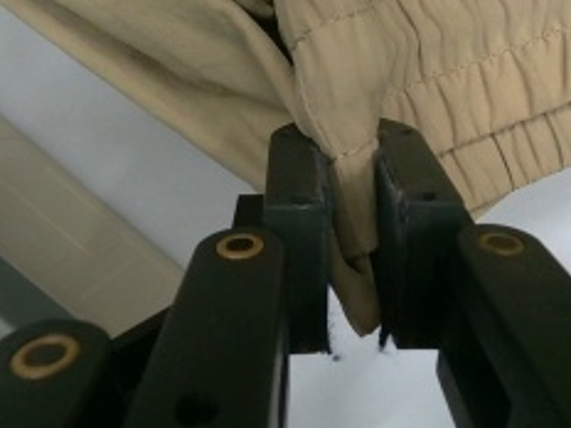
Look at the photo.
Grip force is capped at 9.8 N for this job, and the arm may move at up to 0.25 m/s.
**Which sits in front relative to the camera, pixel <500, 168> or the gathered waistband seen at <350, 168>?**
The gathered waistband seen at <350, 168>.

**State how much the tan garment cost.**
The photo can't show what the garment cost, so I can't tell.

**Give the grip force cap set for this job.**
The grip force is capped at 9.8 N.

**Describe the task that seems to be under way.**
The gripper seems to be handling a piece of clothing, perhaps to lift, fold or spread it out.

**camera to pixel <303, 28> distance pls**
10.2 cm.

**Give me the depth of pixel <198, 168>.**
18.1 cm.

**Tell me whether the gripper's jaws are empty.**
No, they're holding fabric.

